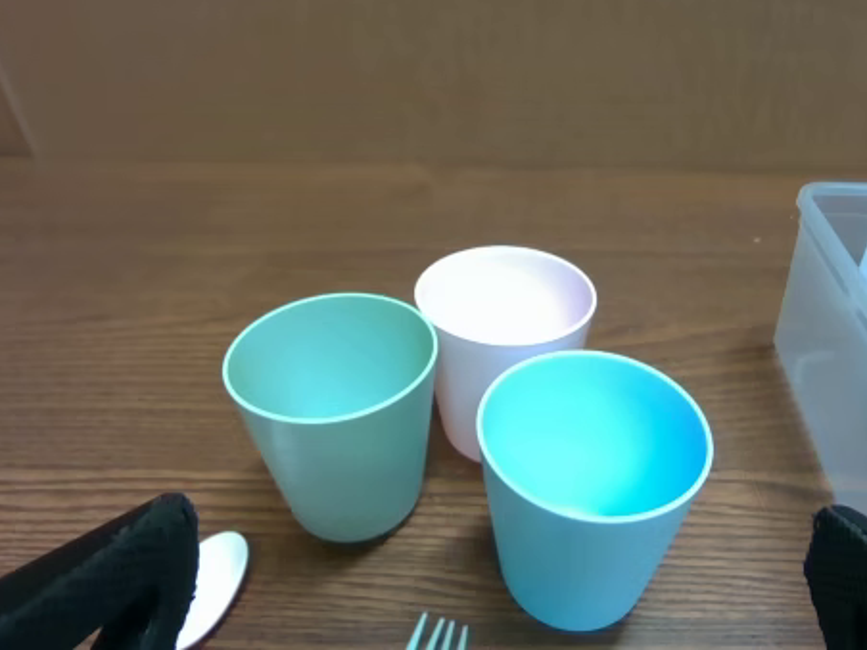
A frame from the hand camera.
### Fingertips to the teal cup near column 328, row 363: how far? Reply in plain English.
From the fingertips, the distance to the teal cup near column 328, row 363 comes to 19.7 centimeters.

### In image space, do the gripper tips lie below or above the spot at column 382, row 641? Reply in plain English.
The gripper tips appear above the spot at column 382, row 641 in the image.

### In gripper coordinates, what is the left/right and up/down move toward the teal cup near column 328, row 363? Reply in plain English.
The sideways and vertical offset from the gripper's axis to the teal cup near column 328, row 363 is 7.9 centimeters to the left and 7.1 centimeters down.

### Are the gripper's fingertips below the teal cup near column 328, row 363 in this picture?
Yes.

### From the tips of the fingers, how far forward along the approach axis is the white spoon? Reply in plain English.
Counting only the direction the gripper points, the white spoon is ahead of the jaw tips by 10.9 centimeters.

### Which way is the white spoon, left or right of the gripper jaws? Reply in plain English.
In the photo, the white spoon is found to the left of the gripper.

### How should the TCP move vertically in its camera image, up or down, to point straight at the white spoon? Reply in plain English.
Pointing the TCP at the white spoon means moving it in the image down.

